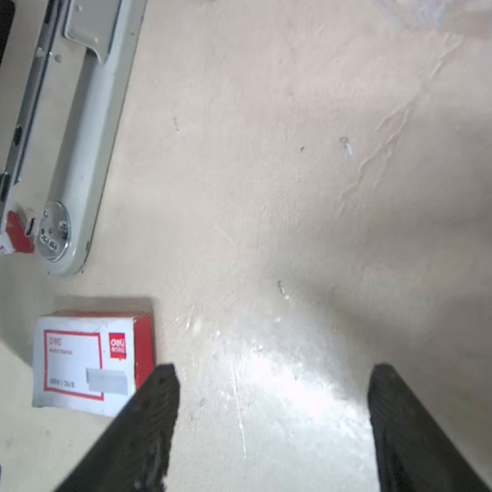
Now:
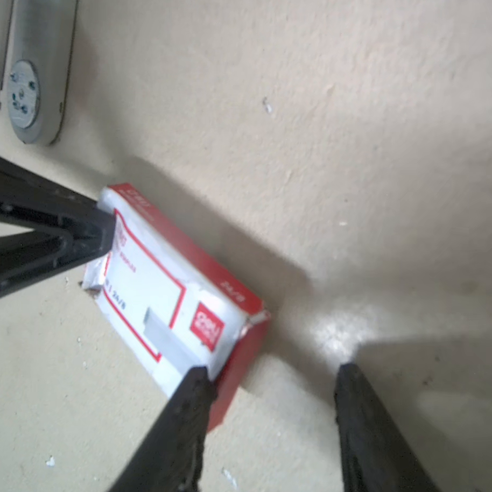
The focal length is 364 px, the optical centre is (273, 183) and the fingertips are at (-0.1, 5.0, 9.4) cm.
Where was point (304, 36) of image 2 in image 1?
[313, 241]
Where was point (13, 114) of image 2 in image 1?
[41, 249]
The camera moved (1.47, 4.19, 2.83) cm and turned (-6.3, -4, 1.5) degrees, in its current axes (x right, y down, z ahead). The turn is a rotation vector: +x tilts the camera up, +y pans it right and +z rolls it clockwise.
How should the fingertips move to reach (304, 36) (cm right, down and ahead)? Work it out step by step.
Match in image 1: (313, 241)
Lens distortion: small, but non-square pixels can throw off triangulation
Depth by eye ≈ 10.0 cm
Right of the camera ≈ 0.8 cm
Down from the camera ≈ -3.8 cm
Offset = (right, down, depth) - fingertips = (0.8, -3.8, 10.0) - (-0.1, 5.0, 9.4) = (0.9, -8.8, 0.6) cm
Between the fingers? no
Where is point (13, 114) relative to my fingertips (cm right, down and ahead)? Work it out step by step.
Match in image 1: (41, 249)
Lens distortion: small, but non-square pixels can throw off triangulation
Depth by eye ≈ 16.7 cm
Right of the camera ≈ -12.0 cm
Down from the camera ≈ -3.0 cm
Offset = (right, down, depth) - fingertips = (-12.0, -3.0, 16.7) - (-0.1, 5.0, 9.4) = (-11.9, -8.0, 7.3) cm
Between the fingers? no
